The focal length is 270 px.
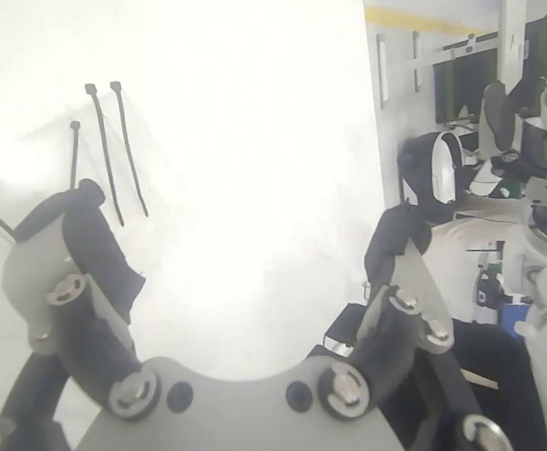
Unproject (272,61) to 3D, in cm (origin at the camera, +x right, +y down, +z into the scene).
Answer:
(-0.3, -18.3, 28.9)

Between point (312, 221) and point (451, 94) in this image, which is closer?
point (312, 221)

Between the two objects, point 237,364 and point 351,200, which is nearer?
point 237,364

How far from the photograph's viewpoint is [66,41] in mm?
153

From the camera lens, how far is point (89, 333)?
0.208 ft

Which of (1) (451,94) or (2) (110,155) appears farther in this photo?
(1) (451,94)

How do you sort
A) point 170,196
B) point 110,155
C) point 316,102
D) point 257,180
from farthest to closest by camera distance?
point 316,102
point 257,180
point 170,196
point 110,155

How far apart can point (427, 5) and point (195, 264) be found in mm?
3038

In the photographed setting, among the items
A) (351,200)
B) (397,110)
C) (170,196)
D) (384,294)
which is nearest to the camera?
(384,294)

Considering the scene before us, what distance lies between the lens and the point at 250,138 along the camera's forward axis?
279 mm

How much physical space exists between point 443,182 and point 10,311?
98.61 inches

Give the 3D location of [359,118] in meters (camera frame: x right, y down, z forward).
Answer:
(0.135, -0.176, 0.445)

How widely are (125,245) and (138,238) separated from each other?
0.011 meters

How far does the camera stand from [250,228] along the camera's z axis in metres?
0.292

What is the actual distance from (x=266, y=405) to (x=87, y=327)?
0.044 meters

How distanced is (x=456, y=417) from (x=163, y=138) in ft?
0.727

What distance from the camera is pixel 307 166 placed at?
357 millimetres

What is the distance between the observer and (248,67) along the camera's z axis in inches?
10.47

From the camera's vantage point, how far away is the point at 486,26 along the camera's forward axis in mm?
3600

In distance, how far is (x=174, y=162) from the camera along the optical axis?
0.718ft

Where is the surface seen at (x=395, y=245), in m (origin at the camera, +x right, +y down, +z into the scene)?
(0.044, 0.006, 0.108)

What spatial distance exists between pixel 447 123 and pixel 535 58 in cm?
81.1

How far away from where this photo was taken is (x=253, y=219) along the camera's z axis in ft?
0.963
